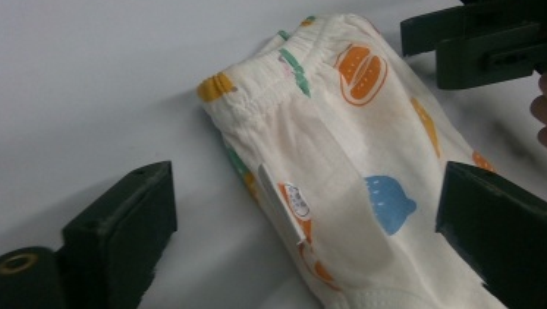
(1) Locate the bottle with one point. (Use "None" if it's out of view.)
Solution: None
(2) distance from point x=166, y=226 to point x=109, y=179, in mm?
Solution: Approximately 34 millimetres.
(3) Can you measure point x=50, y=56 to point x=122, y=82, in mm?
Solution: Straight line: 27 millimetres.
(4) At which pixel can you see the garment, and how far away, in mm? (Use "None" if it's out of view.)
Solution: x=349, y=185, 113 millimetres
